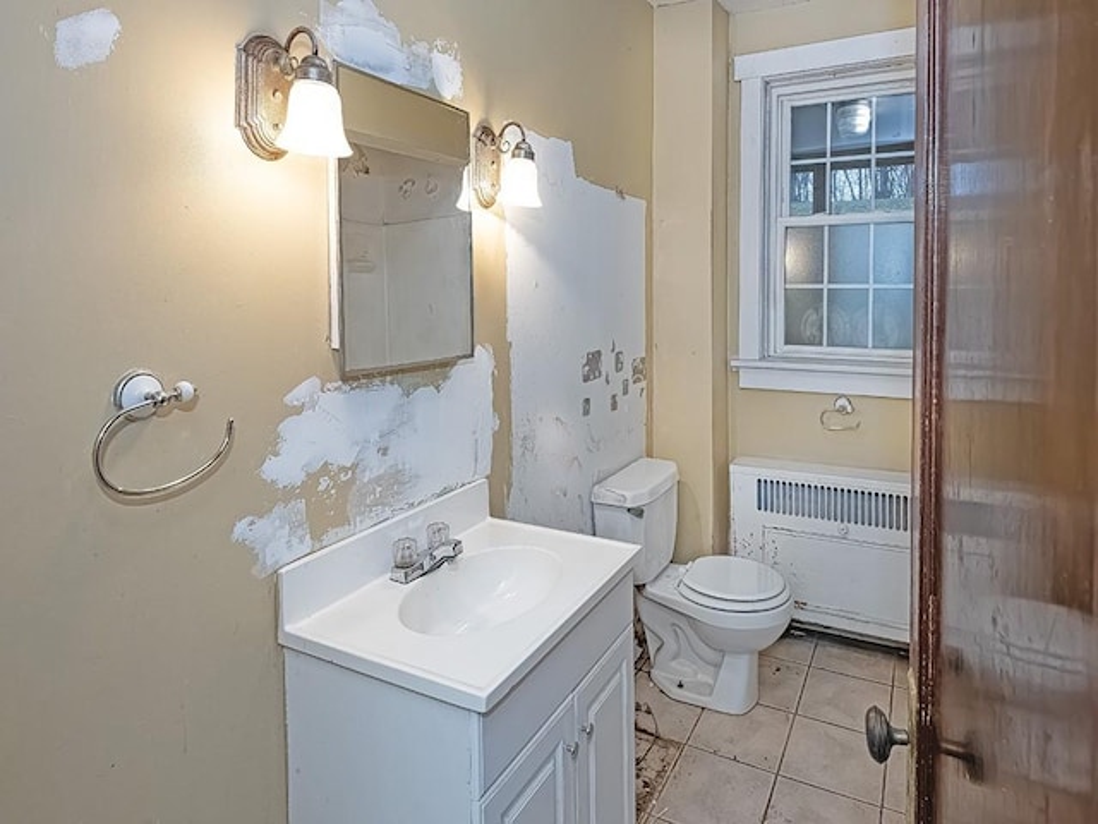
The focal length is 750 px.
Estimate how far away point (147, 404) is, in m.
1.06
